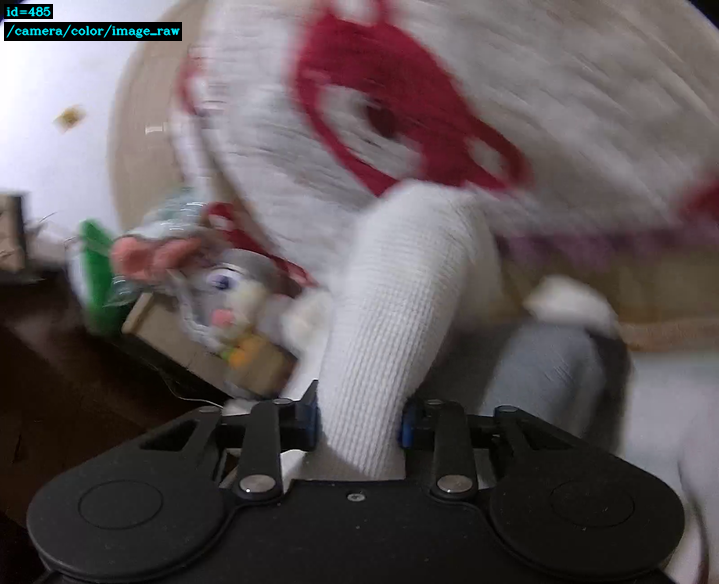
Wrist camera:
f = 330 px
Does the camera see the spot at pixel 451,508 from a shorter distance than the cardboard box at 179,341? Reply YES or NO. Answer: YES
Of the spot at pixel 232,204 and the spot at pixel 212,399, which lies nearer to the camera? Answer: The spot at pixel 232,204
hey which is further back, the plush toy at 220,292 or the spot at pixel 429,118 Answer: The plush toy at 220,292
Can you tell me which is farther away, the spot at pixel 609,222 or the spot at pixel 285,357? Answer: The spot at pixel 285,357
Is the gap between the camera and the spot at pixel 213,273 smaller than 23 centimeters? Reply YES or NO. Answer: NO
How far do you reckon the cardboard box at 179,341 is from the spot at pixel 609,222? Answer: Approx. 72.9 centimeters
